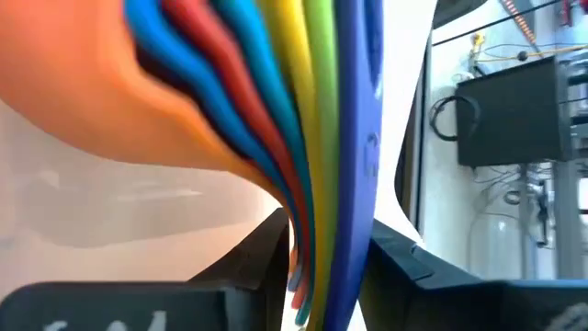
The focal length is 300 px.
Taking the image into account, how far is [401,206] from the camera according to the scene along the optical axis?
228 mm

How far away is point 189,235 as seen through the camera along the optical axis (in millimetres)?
139

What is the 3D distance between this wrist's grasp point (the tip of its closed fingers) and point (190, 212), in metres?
0.07

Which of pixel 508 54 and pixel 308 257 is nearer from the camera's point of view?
pixel 308 257

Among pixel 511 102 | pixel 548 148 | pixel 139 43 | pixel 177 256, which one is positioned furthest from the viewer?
pixel 511 102

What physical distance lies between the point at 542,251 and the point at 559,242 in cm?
34.7

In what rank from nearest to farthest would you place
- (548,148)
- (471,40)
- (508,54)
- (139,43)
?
(139,43) → (548,148) → (471,40) → (508,54)

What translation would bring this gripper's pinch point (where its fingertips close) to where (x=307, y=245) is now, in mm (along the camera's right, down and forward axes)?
(-6, 1, -35)

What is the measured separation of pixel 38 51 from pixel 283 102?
53 millimetres

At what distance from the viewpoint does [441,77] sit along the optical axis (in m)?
2.03

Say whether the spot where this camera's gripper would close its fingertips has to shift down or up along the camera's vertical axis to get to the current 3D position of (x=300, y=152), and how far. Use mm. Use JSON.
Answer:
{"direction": "up", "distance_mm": 22}

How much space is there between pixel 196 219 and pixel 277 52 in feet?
0.34

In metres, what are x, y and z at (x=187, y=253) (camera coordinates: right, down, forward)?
(-0.048, 0.039, 0.137)

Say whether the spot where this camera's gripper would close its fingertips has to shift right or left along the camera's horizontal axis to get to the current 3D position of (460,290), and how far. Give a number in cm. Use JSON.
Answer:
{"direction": "right", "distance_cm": 1.6}

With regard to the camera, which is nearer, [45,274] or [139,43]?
[139,43]

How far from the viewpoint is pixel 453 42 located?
2187 mm

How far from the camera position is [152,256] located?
0.421 ft

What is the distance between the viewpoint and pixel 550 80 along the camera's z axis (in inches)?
64.92

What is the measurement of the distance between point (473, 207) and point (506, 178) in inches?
17.00

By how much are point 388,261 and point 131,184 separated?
10.7 cm

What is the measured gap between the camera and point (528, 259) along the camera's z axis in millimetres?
2132

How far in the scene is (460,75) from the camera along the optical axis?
221.1 cm

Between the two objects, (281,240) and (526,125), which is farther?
(526,125)

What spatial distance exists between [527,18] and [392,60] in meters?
4.30

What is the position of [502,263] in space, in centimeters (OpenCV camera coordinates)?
(170.3, 76.5, 236.6)

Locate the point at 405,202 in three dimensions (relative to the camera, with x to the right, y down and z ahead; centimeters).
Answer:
(8.8, 2.6, 22.6)

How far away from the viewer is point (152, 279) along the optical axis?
0.420ft
